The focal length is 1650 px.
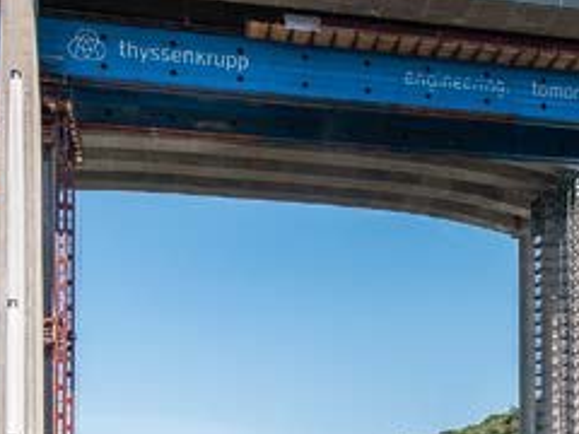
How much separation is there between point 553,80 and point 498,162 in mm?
8007

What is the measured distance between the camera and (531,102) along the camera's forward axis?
5624 centimetres

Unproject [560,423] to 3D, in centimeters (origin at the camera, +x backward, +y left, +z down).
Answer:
(-7039, -1162, 890)

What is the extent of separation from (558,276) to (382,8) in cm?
2070

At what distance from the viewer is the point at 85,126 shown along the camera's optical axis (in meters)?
58.8

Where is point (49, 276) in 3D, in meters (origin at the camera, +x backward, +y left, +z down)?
(-56.71, 7.78, 1.99)

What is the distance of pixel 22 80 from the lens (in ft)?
163

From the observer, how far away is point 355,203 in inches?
2791

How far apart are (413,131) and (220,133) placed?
22.2ft

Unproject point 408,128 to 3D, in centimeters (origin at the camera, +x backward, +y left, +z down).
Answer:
(-5916, -424, -314)

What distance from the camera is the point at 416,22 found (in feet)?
182

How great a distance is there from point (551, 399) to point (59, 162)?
2515 centimetres

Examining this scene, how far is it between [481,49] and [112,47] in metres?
11.8

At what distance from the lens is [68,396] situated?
181 feet

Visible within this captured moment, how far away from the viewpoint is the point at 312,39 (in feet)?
178

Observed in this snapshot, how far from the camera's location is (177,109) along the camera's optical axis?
5701 cm

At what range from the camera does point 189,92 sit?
180 feet

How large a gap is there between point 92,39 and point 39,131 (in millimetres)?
3926
